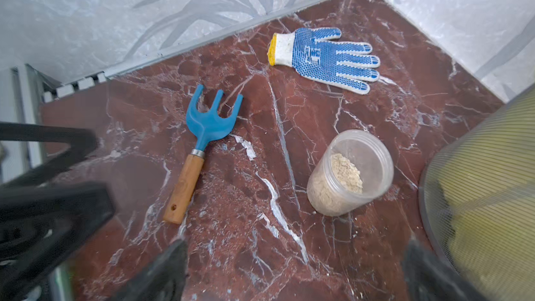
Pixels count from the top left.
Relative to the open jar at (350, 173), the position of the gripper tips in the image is lower.
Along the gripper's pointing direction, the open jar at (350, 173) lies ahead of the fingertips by 11cm.
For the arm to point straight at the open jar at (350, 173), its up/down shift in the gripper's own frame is 5cm down.
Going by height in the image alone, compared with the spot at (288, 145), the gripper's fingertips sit lower.
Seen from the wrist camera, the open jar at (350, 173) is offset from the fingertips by 5cm right.
